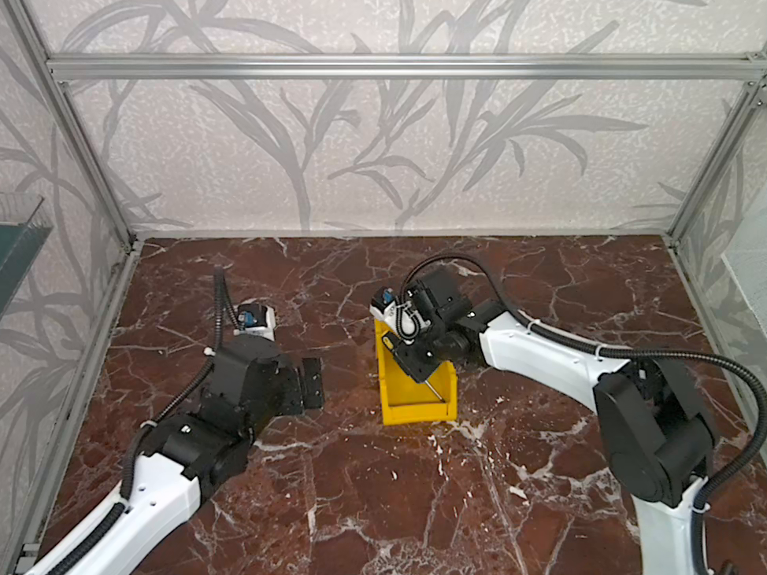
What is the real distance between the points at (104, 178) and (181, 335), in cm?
35.1
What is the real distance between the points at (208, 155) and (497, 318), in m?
0.697
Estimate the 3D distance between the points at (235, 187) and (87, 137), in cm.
28.0
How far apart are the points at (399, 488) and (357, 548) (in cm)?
10.7
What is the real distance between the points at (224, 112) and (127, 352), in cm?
46.9
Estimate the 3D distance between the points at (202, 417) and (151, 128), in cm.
67.2
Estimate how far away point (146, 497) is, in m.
0.511
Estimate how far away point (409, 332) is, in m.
0.870
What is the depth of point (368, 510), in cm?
87.1
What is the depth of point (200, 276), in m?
1.174
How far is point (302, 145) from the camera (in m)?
1.112
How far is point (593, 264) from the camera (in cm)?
119.3
